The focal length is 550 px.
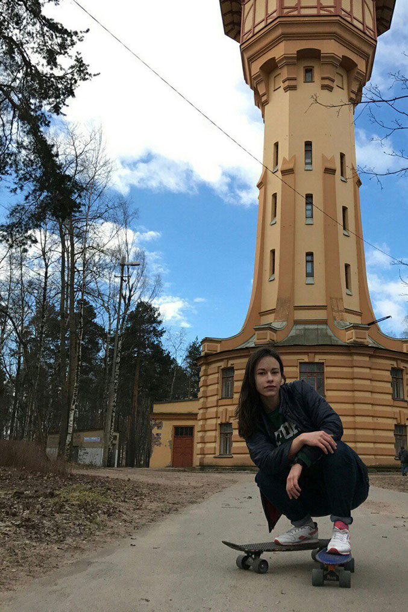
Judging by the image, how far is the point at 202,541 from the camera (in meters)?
5.13

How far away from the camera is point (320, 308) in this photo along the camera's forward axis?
2705cm

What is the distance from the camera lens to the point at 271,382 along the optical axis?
3764mm

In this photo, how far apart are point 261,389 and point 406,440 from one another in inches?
950

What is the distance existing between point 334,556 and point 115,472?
19.1m

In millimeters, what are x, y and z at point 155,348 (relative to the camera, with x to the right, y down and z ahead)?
(-3778, 3330, 43219)

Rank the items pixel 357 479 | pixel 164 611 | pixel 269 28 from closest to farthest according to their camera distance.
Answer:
1. pixel 164 611
2. pixel 357 479
3. pixel 269 28

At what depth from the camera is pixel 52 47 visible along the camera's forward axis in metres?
11.6

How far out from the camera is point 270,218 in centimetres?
2958

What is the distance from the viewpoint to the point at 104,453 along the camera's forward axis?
28141 millimetres

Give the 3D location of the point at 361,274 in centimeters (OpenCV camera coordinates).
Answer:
(813, -160, 2852)

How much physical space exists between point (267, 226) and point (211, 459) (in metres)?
12.4

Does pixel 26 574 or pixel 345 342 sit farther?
pixel 345 342

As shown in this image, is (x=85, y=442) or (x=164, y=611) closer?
(x=164, y=611)

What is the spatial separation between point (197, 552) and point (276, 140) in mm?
28240

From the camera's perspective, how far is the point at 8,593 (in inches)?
126

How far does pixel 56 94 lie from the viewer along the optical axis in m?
11.4

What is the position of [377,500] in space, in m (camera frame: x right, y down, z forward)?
(3.42, 3.83, 10.88)

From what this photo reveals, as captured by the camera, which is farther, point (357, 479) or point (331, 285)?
point (331, 285)

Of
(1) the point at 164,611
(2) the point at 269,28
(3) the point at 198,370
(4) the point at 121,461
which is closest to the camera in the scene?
(1) the point at 164,611

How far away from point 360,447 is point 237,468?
5.57m

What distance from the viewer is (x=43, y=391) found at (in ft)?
133

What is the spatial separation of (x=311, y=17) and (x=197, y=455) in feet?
76.6
